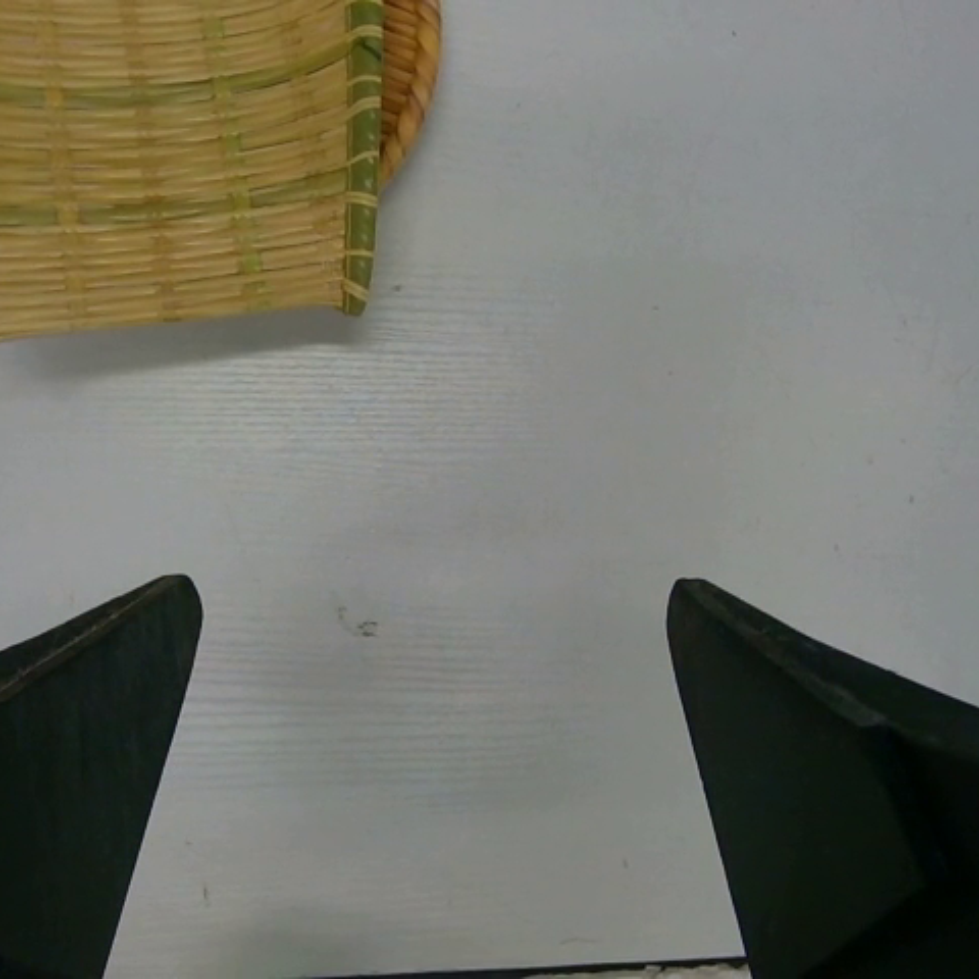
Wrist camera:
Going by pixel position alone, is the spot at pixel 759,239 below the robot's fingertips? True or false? False.
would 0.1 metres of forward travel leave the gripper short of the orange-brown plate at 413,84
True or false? True.
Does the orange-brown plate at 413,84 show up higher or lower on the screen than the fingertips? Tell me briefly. In the image, the orange-brown plate at 413,84 appears higher than the fingertips.
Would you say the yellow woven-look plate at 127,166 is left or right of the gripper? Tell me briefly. Confirmed: left.
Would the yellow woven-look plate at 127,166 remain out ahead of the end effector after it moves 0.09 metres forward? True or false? True.
